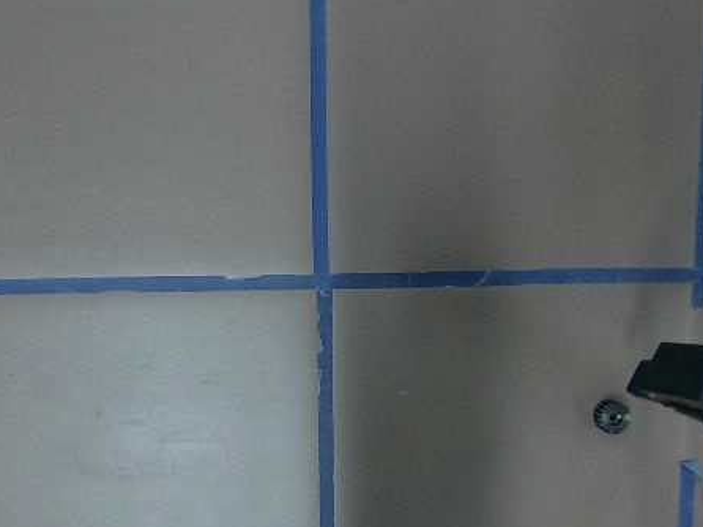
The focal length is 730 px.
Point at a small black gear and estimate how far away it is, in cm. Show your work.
Position in the image: (612, 415)
Opposite edges: (594, 408), (628, 425)
Apparent size = sqrt((628 - 594)^2 + (425 - 408)^2) = 38 px
Actual size ≈ 2.4 cm
Distance = focal length * actual size / apparent size = 730 * 2.4 / 38 = 46.1 cm
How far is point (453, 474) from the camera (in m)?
0.489
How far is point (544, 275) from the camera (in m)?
0.471
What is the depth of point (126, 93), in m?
0.462
